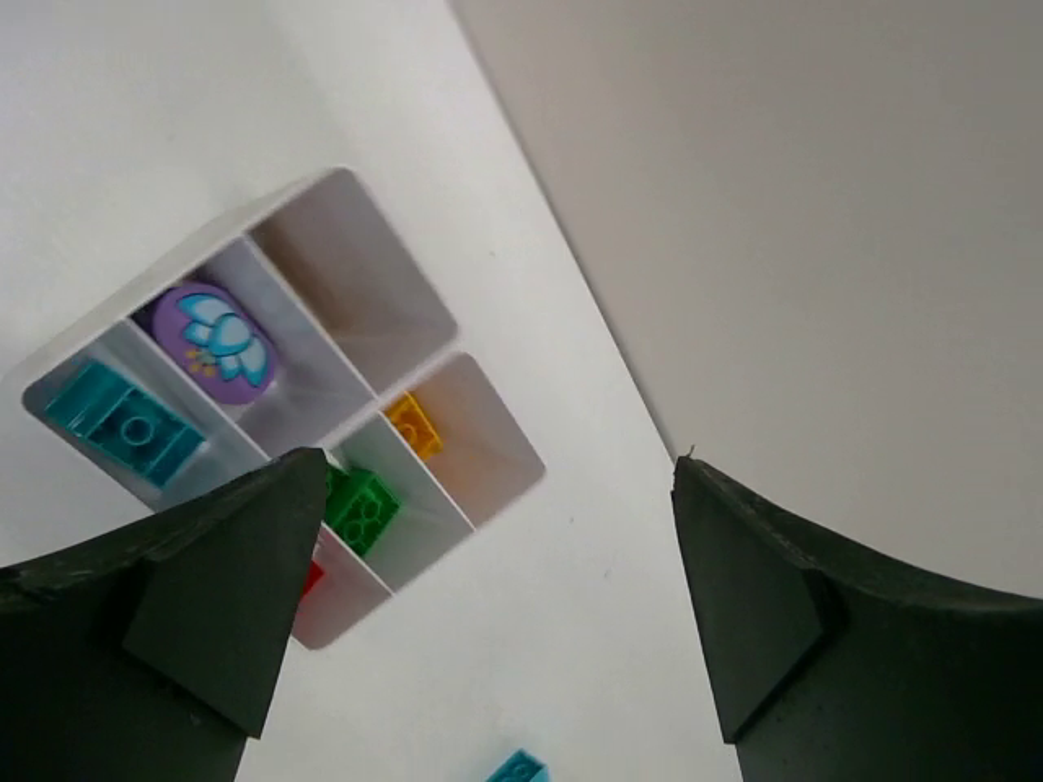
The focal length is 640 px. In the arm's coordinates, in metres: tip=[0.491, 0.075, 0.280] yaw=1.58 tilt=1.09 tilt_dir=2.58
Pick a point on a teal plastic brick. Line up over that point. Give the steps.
Teal plastic brick: pixel (100, 406)
Where the gripper would land: (209, 420)
Error right in the picture ≈ -0.038 m
Error up in the picture ≈ 0.006 m
Picture right, in the arm's axes = (cos(yaw), sin(yaw)) = (cos(1.58), sin(1.58)) = (-0.009, 1.000)
Picture up, in the arm's axes = (-sin(yaw), cos(yaw)) = (-1.000, -0.009)
Move = error right × picture right + error up × picture up = -0.038 × (-0.009, 1.000) + 0.006 × (-1.000, -0.009) = (-0.006, -0.038) m
New position = tip + move = (0.491, 0.075) + (-0.006, -0.038) = (0.485, 0.037) m
Distance to move = √((-0.006)² + (-0.038)²) = 0.038 m
Lined up already (within 0.02 m)? 0.038 ≥ 0.02, so no
